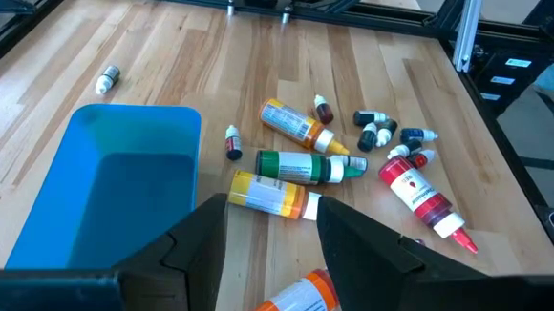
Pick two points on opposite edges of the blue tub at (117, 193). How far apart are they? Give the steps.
Real size: about 14.0 cm
Edges: (42, 186), (195, 190)
Size in the image = sqrt((195 - 42)^2 + (190 - 186)^2) = 153 px
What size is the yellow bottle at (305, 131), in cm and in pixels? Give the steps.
Real size: about 12.2 cm
Edges: (261, 108), (348, 153)
Size in the image = sqrt((348 - 261)^2 + (153 - 108)^2) = 98 px
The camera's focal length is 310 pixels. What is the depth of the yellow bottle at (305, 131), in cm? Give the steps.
Depth = focal length * real size / size in the image = 310 * 12.2 / 98 = 38.6 cm
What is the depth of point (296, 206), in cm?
30.9
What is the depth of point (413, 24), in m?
0.611
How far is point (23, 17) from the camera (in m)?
0.491
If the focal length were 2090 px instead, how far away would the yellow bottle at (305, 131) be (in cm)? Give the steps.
Depth = focal length * real size / size in the image = 2090 * 12.2 / 98 = 260.2 cm
